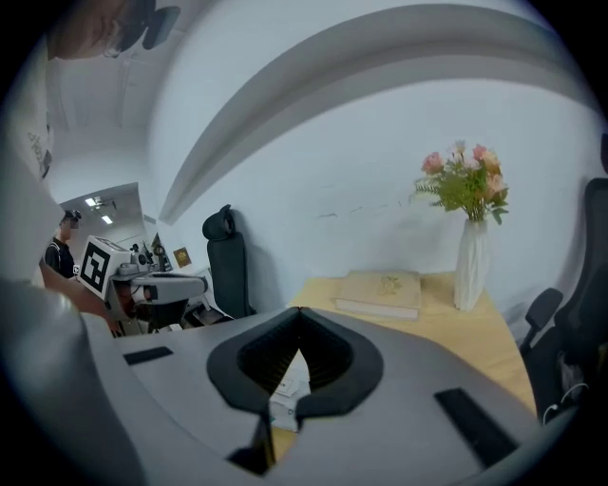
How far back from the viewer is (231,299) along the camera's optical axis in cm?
71.3

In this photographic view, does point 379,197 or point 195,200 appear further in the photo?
point 195,200

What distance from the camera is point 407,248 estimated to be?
397mm

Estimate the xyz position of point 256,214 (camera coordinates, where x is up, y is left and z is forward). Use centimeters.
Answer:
(12.4, 23.2, 68.7)

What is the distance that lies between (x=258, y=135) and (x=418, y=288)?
789mm

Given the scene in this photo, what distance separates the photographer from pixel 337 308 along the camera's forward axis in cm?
40.6

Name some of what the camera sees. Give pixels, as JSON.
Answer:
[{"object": "pack", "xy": [286, 390]}]

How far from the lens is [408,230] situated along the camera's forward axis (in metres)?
0.381

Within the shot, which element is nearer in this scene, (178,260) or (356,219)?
(356,219)

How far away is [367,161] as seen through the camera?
0.380 m

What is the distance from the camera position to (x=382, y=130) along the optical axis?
324 mm

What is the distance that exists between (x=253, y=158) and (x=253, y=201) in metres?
0.205

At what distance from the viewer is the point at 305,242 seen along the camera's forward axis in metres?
0.590

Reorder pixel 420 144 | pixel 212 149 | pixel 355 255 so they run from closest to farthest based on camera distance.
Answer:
pixel 420 144 < pixel 355 255 < pixel 212 149

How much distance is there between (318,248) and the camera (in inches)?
22.26

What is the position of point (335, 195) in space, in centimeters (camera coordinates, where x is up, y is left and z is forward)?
(15.1, -11.1, 46.3)

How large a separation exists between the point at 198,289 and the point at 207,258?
51.28 inches

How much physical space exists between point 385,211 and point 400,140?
0.216 metres
